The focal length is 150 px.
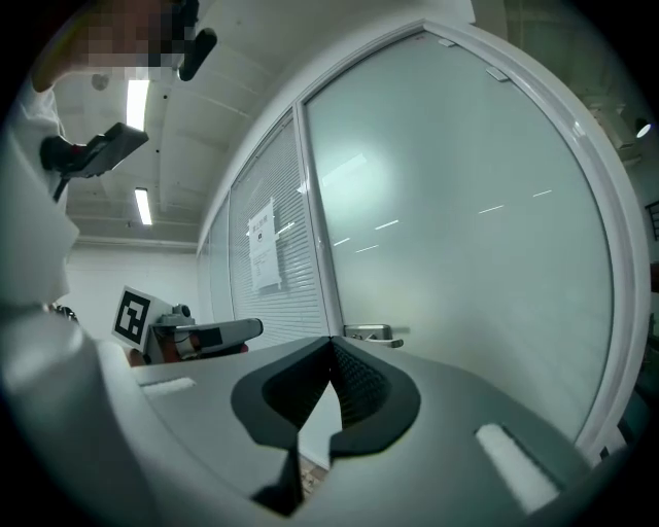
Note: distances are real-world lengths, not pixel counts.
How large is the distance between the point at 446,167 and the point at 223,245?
5.661 ft

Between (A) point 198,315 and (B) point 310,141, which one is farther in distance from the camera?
(A) point 198,315

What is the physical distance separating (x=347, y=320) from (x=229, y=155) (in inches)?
92.27

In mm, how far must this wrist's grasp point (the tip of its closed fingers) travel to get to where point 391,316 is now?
396

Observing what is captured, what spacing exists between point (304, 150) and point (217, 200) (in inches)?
68.36

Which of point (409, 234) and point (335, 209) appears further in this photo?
point (335, 209)

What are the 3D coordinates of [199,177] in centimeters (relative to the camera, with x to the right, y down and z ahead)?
(-247.3, -153.8, 218.3)

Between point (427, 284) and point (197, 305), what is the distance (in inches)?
182.05

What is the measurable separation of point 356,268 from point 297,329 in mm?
390

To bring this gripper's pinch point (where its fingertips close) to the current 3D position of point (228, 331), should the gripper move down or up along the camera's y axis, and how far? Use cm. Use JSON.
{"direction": "down", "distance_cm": 3.0}

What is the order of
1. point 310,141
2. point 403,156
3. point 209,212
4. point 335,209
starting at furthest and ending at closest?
1. point 209,212
2. point 310,141
3. point 335,209
4. point 403,156

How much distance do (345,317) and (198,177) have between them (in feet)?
11.448

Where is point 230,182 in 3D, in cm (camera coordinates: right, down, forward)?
(-105.1, -79.9, 135.0)

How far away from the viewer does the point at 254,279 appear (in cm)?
87.3

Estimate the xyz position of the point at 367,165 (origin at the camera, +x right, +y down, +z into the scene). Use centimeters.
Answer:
(12.5, -33.1, 48.8)

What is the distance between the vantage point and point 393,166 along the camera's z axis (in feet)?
1.414

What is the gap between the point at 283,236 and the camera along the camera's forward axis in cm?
70.6

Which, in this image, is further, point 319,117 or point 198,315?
point 198,315

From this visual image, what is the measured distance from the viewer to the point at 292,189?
687mm

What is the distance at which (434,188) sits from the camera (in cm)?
36.3

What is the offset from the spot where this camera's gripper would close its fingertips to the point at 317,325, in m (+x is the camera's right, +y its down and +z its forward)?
(-0.045, 0.202, 0.460)

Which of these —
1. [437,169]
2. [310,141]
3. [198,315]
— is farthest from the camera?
[198,315]

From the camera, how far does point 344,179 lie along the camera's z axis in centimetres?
54.5

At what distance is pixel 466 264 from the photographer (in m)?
0.316

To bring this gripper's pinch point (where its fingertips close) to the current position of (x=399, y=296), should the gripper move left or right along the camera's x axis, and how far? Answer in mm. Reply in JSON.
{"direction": "right", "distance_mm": 204}

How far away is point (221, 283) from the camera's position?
139.1 centimetres

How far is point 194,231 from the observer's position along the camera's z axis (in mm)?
3151
